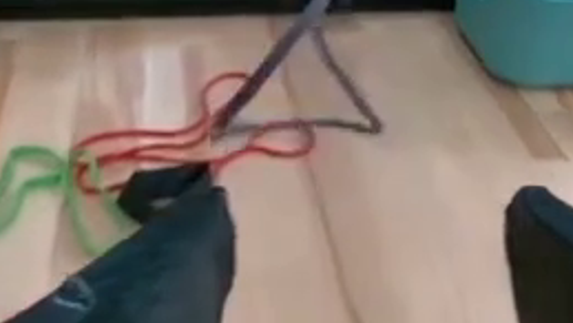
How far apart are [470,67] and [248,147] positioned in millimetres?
193

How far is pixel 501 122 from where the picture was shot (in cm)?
47.9

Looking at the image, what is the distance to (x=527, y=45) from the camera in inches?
19.18

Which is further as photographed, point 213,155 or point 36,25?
point 36,25

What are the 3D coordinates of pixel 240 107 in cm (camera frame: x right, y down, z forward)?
(-3.0, -3.6, 47.0)

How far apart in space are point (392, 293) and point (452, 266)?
38 millimetres

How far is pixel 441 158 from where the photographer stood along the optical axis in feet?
1.46

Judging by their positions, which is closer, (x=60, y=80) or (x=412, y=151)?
(x=412, y=151)

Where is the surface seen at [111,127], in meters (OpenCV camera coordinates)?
(-0.109, -0.022, 0.457)

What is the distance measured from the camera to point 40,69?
1.653 feet

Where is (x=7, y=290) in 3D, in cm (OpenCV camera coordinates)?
(-13.1, 6.0, 35.1)

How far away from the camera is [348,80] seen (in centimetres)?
51.1

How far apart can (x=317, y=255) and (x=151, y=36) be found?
251mm

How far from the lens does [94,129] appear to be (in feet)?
1.49

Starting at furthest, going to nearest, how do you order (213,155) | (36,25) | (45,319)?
(36,25) > (213,155) > (45,319)

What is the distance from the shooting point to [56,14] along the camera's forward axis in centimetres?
55.9

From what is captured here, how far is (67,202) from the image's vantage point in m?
0.40

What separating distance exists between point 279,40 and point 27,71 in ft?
0.58

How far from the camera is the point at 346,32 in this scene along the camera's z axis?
0.57 meters

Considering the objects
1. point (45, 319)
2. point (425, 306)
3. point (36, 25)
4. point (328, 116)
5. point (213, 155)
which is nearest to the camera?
point (45, 319)

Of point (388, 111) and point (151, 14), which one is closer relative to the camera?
point (388, 111)

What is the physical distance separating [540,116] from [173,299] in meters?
0.46

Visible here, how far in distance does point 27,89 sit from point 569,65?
37.2cm
